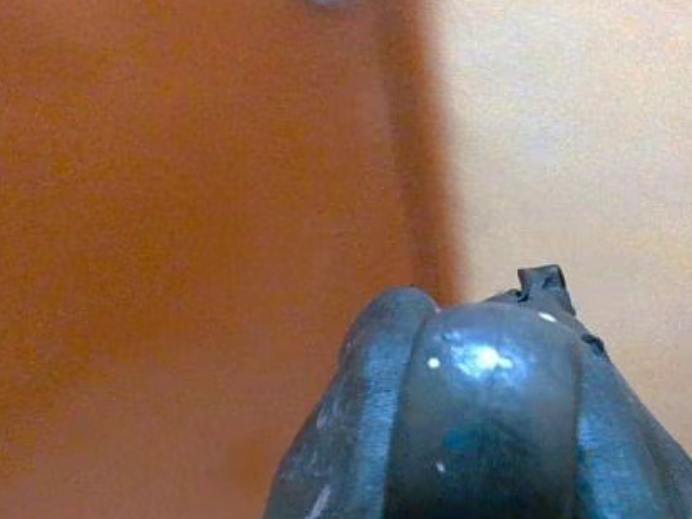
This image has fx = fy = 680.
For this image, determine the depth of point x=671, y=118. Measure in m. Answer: It's roughly 0.602 m from the lens.
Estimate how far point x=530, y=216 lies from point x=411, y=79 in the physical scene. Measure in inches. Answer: roughly 7.1 in
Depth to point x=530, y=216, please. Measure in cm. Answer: I'd say 67.6 cm.
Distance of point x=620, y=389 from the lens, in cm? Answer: Its depth is about 6.8 cm.
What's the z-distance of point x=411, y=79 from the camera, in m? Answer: It's about 0.636 m away.
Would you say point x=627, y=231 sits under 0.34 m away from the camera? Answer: no
